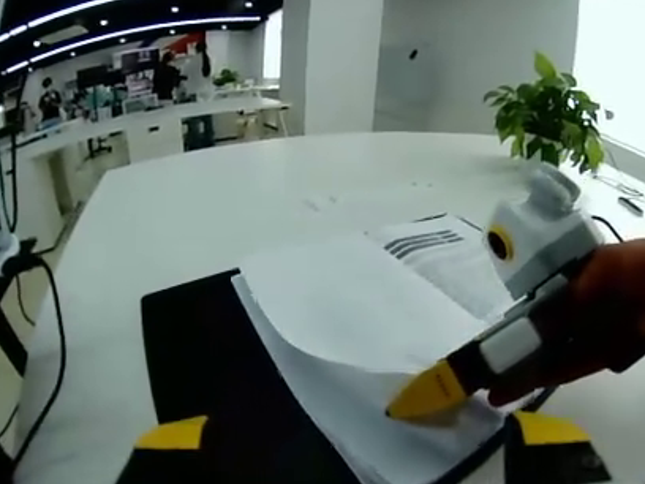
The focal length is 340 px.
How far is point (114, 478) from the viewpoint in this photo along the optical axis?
15.8 cm

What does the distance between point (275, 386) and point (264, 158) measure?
69.9cm

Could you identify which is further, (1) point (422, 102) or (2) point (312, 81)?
(1) point (422, 102)

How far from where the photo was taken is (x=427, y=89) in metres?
3.029

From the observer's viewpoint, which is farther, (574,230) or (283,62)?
(283,62)

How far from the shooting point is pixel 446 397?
0.542ft

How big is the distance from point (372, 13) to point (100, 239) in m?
3.050

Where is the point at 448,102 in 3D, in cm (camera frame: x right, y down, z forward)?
(117.3, -138.3, 285.9)

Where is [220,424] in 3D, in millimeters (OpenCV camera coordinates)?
(-79, 132, 211)

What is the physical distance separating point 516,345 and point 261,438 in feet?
0.585

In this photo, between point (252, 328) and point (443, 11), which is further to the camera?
point (443, 11)

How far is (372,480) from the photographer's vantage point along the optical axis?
0.172m

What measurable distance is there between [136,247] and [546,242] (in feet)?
1.637

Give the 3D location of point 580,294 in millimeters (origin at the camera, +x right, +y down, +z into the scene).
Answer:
(152, 29, 151)

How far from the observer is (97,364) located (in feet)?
0.821

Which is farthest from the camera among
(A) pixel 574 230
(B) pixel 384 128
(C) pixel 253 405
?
(B) pixel 384 128

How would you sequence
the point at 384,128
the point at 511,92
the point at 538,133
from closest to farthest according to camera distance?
the point at 538,133 → the point at 511,92 → the point at 384,128

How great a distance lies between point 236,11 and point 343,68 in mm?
4987

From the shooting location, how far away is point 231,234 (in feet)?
1.548

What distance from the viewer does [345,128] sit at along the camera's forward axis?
120.79 inches

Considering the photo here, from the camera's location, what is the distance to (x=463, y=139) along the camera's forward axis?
1.258 metres

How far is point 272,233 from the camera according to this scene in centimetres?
47.7

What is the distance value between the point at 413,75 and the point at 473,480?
3650 millimetres
